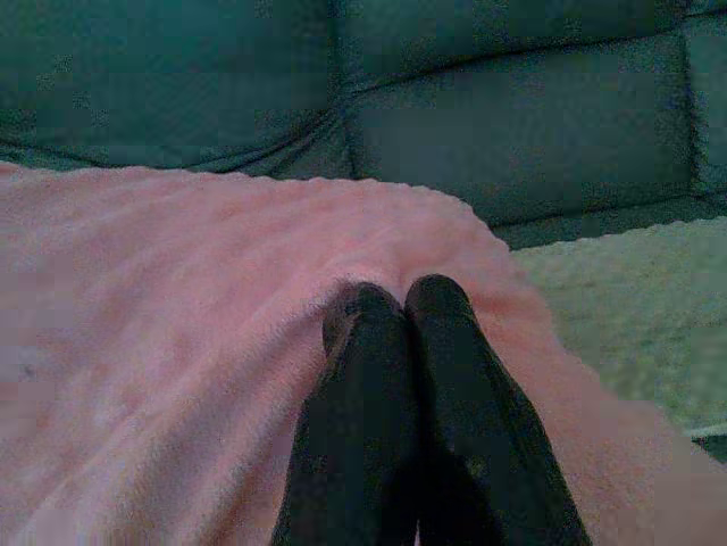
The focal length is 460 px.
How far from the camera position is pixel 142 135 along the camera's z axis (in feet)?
1.981

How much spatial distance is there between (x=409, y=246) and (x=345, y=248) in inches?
0.77

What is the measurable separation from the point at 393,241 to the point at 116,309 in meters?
0.080

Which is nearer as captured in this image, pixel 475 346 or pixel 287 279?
pixel 475 346

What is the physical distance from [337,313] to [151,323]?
6.0 centimetres

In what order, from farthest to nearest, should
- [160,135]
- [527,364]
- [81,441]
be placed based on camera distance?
1. [160,135]
2. [527,364]
3. [81,441]

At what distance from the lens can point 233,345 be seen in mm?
96

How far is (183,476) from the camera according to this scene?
80 millimetres

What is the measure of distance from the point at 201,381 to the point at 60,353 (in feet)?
0.155

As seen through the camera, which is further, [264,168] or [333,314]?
[264,168]

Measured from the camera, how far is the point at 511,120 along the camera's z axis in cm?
65.4

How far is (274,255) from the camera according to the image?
138mm

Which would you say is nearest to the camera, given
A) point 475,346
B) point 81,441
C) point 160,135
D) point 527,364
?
point 475,346

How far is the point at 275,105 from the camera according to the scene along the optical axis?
62.5 centimetres

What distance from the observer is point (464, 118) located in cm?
65.8

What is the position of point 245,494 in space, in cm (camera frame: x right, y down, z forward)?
(-2.1, 3.9, 8.0)

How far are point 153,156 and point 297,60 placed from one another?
9.06 inches

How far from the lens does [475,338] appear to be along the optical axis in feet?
0.237

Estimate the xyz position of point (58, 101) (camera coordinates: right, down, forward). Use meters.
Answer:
(-0.386, -0.214, 0.579)

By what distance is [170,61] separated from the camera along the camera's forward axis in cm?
56.7

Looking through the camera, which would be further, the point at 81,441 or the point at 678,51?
the point at 678,51

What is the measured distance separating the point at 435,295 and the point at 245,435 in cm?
4.4

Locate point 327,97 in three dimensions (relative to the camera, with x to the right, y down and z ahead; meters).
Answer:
(-0.052, -0.246, 0.653)
